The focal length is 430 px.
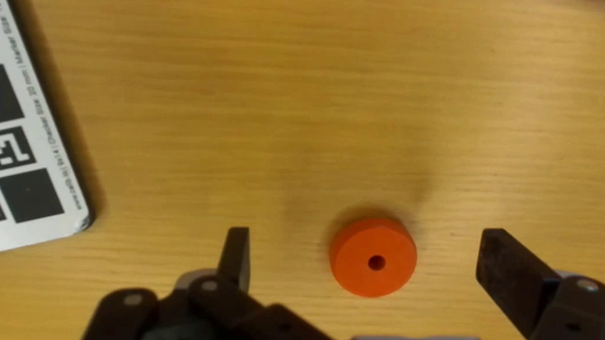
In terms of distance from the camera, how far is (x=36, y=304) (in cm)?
19.5

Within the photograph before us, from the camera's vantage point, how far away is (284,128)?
174 millimetres

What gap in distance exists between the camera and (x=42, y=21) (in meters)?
0.155

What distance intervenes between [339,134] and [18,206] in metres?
0.132

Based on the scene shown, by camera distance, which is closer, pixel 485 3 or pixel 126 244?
pixel 485 3

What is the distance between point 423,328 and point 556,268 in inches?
2.69

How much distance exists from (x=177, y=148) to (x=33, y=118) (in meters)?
0.053

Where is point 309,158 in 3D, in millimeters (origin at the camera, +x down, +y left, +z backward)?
(-5, -3, -179)

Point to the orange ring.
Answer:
(360, 256)

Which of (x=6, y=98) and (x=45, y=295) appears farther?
(x=45, y=295)

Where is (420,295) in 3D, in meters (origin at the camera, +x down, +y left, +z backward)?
(0.060, -0.057, -0.206)

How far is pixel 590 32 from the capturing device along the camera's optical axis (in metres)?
0.169

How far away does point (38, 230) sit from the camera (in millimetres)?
171

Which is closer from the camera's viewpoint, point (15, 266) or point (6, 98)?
point (6, 98)

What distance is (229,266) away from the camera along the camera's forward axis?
0.411 ft

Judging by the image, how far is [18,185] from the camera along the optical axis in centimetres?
16.4

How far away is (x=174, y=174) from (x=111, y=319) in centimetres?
8.8

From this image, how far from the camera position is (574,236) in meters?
0.200
